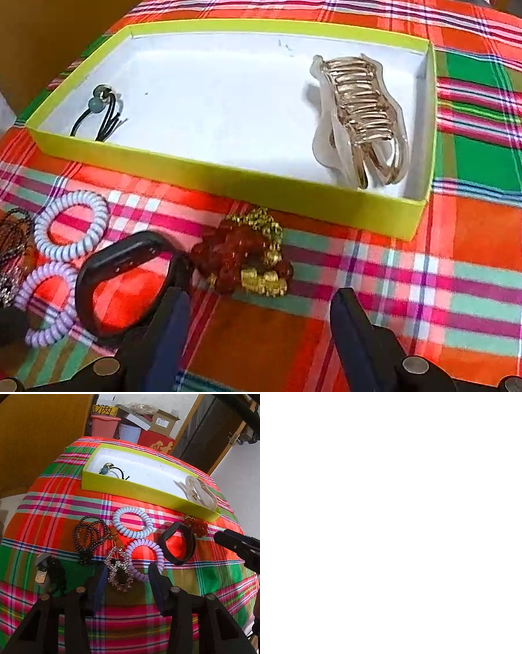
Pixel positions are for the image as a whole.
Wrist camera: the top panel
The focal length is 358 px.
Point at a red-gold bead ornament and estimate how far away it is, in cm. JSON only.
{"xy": [245, 254], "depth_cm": 16.1}
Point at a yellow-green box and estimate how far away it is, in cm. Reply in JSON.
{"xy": [225, 169], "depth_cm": 17.2}
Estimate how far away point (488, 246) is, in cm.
15.8
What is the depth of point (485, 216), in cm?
16.7
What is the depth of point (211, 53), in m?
0.29
